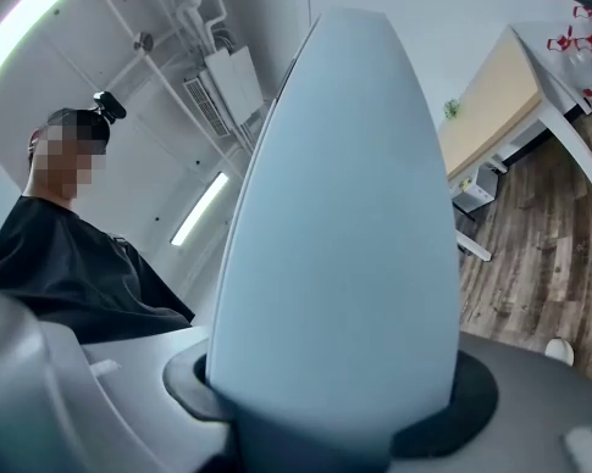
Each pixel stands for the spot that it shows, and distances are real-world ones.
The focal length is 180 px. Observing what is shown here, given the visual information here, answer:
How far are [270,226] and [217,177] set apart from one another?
3136 millimetres

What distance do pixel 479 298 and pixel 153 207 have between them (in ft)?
13.918

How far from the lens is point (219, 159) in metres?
3.338

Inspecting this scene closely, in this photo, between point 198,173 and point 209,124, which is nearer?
point 209,124

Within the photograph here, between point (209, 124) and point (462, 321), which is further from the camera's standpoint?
point (209, 124)

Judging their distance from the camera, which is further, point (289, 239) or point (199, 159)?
point (199, 159)

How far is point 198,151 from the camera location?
292.4cm

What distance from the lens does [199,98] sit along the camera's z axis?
5.981 feet

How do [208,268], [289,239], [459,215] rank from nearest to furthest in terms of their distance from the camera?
[289,239], [459,215], [208,268]

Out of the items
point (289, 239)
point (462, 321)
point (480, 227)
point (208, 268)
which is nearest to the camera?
point (289, 239)

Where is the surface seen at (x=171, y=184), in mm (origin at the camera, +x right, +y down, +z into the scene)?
(-2109, -844, 2818)

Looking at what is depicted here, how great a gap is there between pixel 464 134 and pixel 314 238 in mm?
1116

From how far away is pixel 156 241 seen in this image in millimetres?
3069

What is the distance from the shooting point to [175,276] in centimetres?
375.9

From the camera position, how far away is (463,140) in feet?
2.008

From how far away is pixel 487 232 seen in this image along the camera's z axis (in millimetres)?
1129

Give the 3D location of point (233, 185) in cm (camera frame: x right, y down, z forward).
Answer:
(-134.6, -107.1, 385.6)

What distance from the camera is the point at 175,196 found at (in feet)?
9.800

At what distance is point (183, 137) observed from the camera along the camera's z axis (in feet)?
8.372

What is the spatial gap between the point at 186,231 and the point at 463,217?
3.858m

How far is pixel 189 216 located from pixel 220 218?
1327 mm

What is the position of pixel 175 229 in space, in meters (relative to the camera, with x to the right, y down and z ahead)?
(-2.297, -0.114, 3.277)

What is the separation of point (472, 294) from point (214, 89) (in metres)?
3.402
